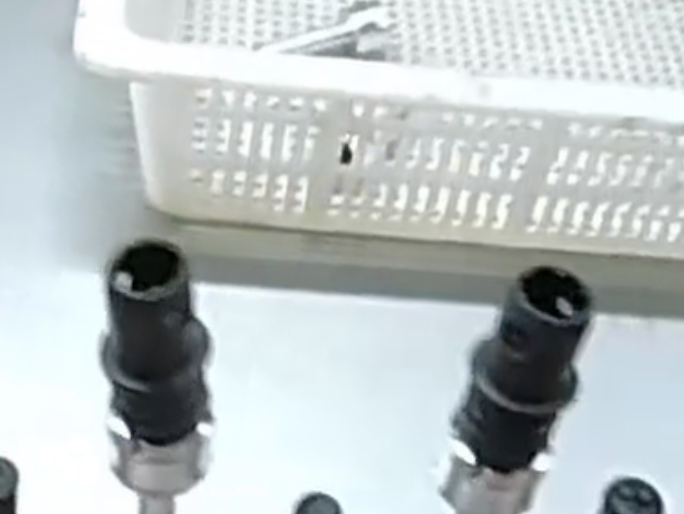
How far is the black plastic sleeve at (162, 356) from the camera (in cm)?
38.5
